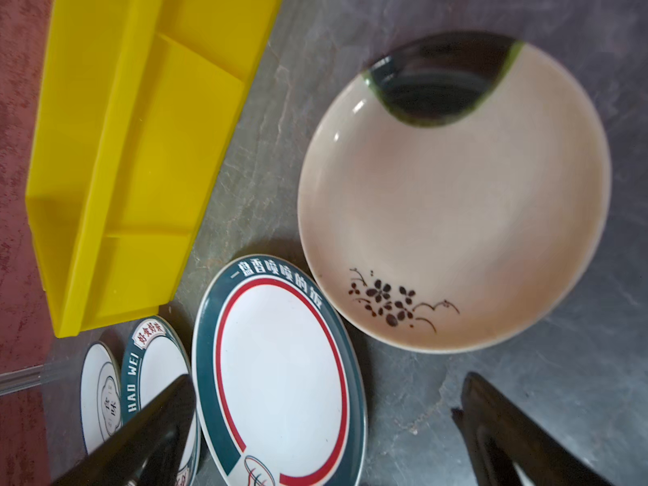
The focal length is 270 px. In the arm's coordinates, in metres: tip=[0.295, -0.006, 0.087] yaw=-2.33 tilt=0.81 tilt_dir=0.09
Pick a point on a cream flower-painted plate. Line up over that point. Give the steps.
Cream flower-painted plate: pixel (453, 197)
Going straight down, the gripper lands at: (394, 341)
Gap right in the picture ~ 0.025 m
Gap up in the picture ~ 0.071 m
Picture right, in the arm's axes = (cos(yaw), sin(yaw)) = (cos(-2.33), sin(-2.33)) = (-0.688, -0.725)
Picture up, in the arm's axes = (-sin(yaw), cos(yaw)) = (0.725, -0.688)
Move = gap right * picture right + gap up * picture up = 0.025 * (-0.688, -0.725) + 0.071 * (0.725, -0.688) = (0.034, -0.067) m
Target = tip + move = (0.295, -0.006) + (0.034, -0.067) = (0.329, -0.073) m
Distance to move = sqrt(0.034**2 + (-0.067)**2) = 0.075 m
Lined up before the move (within 0.02 m)? 0.075 >= 0.02, so no
